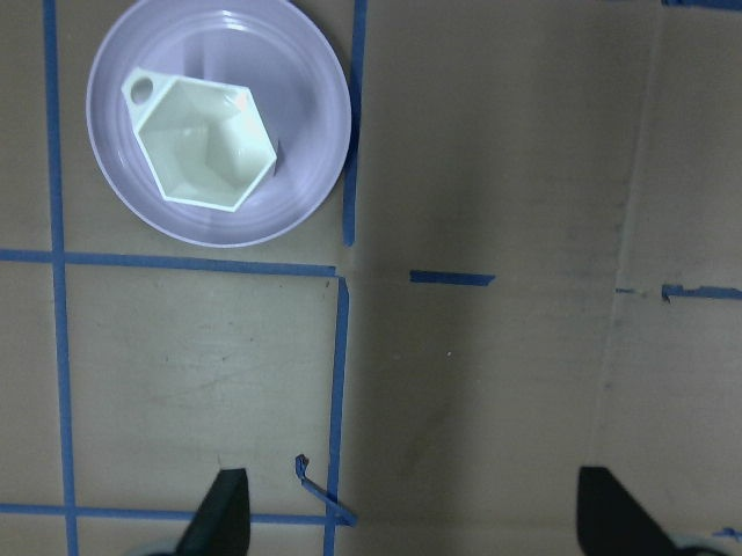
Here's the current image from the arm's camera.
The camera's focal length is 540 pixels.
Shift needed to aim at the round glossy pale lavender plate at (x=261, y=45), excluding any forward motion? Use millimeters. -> Left by 100 mm and up by 211 mm.
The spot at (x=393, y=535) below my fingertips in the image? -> Yes.
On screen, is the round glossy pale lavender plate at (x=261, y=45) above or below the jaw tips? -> Above.
